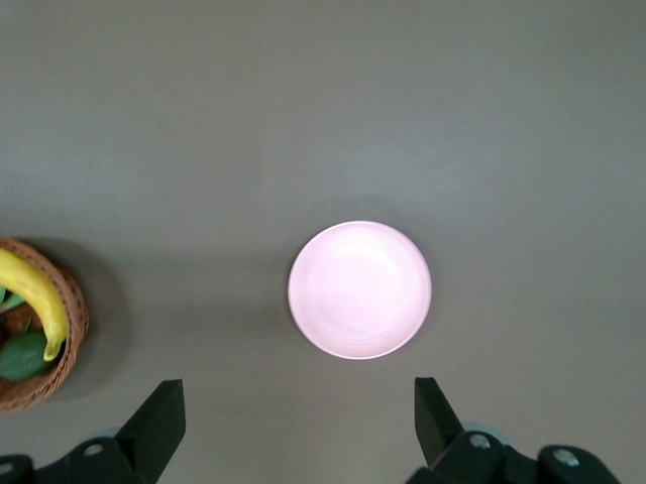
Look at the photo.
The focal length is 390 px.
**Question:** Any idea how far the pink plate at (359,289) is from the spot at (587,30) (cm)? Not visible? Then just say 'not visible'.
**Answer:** 48.1

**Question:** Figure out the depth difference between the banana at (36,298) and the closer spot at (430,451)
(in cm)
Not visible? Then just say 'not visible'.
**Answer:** 38.3

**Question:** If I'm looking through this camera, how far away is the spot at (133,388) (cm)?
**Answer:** 59.2

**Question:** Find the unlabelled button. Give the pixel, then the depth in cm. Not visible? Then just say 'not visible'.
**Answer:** not visible

